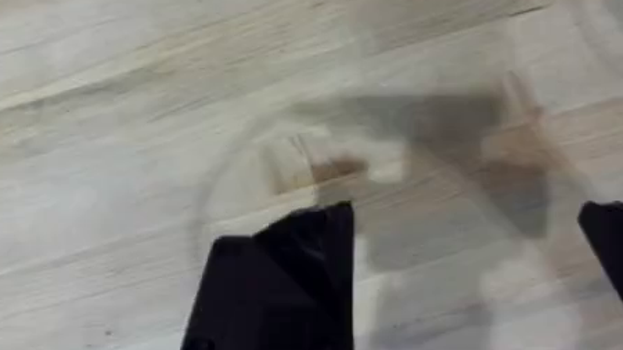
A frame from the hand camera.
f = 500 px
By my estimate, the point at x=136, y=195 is 0.451 meters from the camera.
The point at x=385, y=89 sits 0.425 meters from the camera.
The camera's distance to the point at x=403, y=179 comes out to 0.425 meters.
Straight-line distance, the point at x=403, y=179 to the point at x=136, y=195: 0.231 meters.
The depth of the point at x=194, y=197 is 0.445 meters.
